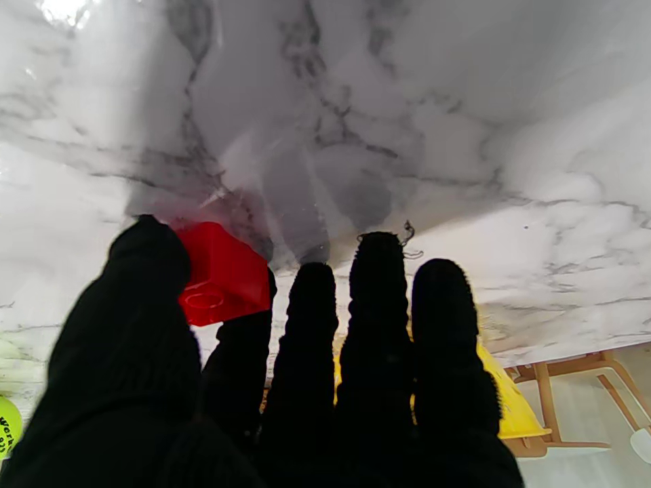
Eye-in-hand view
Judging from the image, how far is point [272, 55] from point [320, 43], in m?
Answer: 0.009 m
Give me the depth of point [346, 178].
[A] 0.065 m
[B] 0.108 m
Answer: B
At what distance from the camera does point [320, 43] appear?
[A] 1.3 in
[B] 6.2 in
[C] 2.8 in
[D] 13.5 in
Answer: C
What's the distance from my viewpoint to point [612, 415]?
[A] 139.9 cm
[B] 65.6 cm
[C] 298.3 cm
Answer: B
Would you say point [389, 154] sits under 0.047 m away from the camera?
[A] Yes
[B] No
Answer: B
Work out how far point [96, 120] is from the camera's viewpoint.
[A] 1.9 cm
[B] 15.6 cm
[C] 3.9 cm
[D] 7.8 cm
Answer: D
